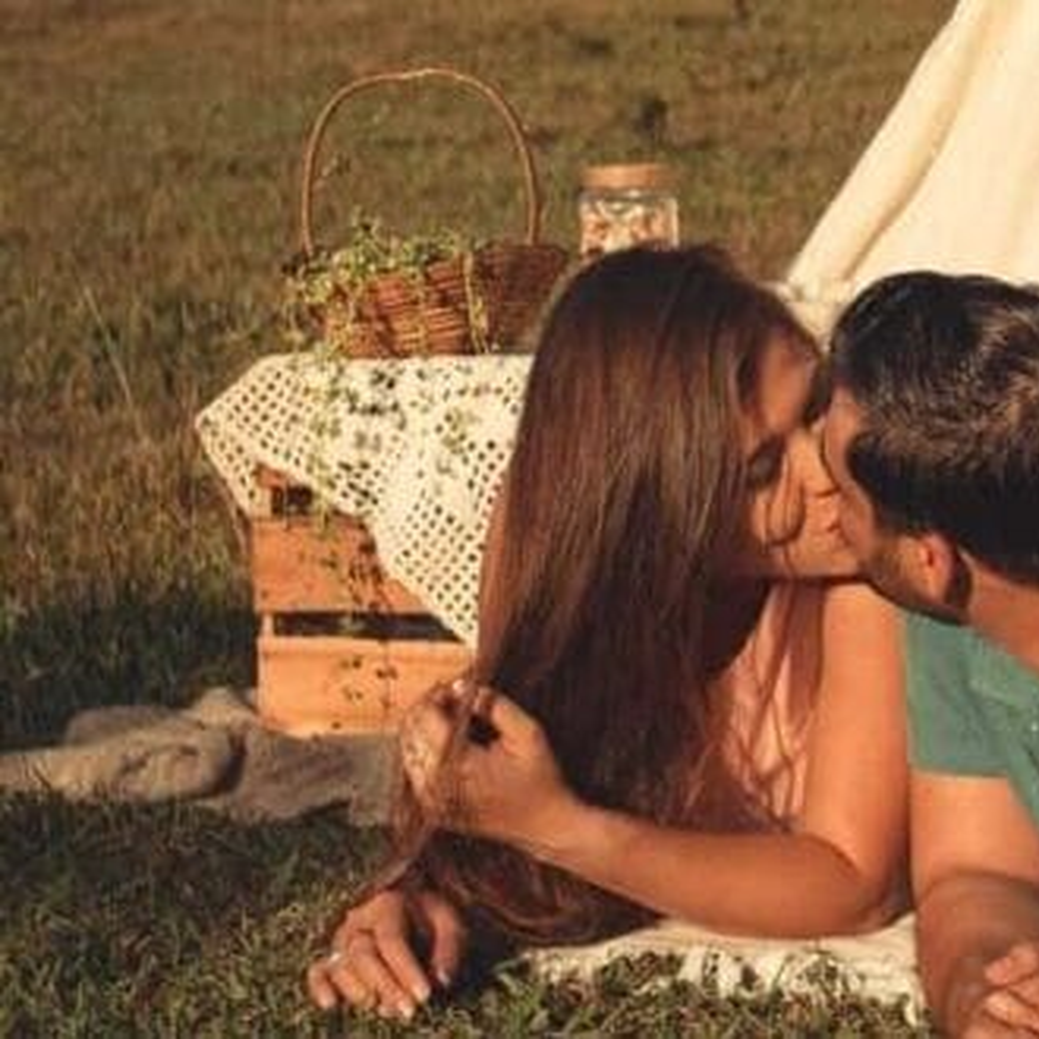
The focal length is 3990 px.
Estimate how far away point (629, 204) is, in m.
5.520
